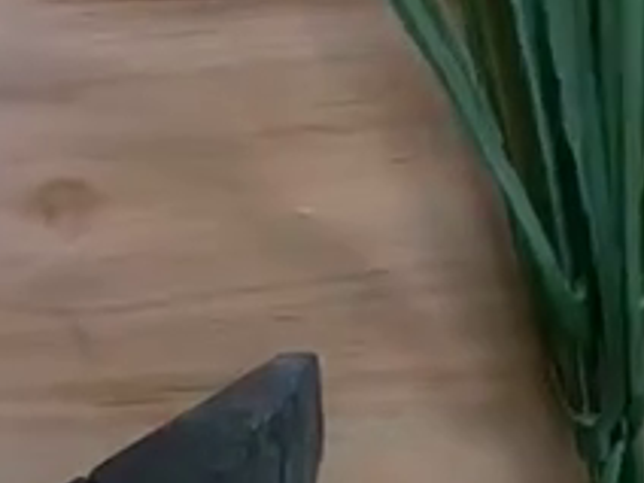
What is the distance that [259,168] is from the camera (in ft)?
0.36

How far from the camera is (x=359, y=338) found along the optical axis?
11.2 cm

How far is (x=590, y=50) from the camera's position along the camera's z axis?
10.4cm

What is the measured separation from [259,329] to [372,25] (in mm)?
35

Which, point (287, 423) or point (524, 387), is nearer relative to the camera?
point (287, 423)

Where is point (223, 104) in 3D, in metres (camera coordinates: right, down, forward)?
(-0.010, -0.014, 0.107)

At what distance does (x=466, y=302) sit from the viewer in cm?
11.2

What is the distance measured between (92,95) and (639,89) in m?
0.06

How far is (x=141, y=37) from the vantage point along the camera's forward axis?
106 mm

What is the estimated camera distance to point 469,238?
111 mm

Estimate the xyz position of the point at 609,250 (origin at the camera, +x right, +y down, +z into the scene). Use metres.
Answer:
(0.032, 0.001, 0.107)

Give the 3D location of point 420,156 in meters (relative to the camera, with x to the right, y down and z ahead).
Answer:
(0.011, -0.009, 0.109)

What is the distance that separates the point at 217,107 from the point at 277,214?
0.01m

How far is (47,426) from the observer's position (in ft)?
0.36

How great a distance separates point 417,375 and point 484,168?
0.082 feet

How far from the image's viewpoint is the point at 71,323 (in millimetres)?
109

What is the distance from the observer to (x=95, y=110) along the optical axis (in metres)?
0.11

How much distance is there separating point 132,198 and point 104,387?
0.02 meters

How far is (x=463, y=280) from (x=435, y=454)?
21mm
